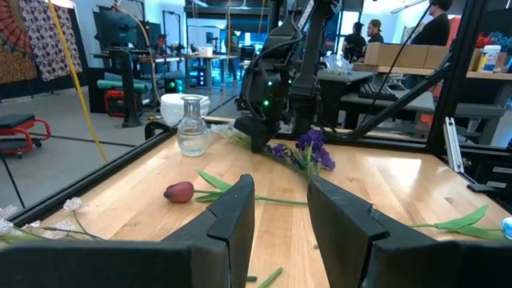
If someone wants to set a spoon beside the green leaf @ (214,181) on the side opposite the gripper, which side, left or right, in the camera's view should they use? left
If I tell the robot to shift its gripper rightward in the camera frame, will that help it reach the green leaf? no
